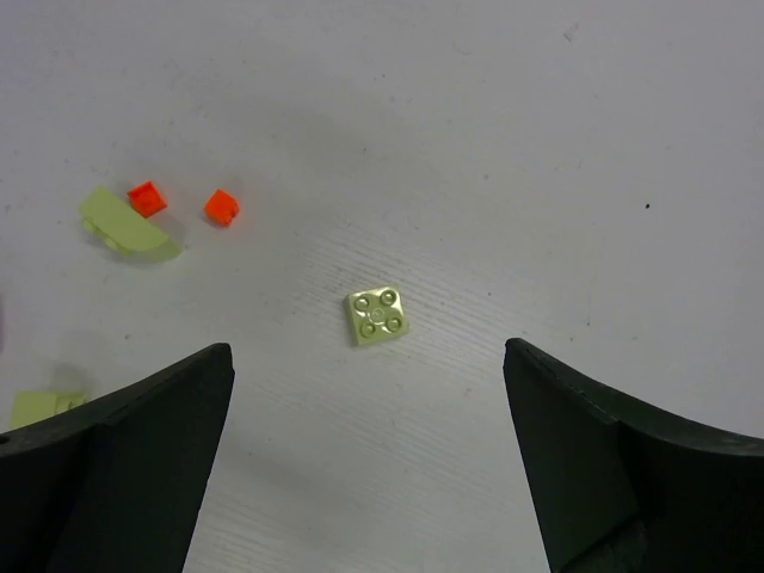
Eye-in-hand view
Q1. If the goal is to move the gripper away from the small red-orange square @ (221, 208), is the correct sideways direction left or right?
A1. right

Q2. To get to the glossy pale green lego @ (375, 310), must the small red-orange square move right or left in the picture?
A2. right

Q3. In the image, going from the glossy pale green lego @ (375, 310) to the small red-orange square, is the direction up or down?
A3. up

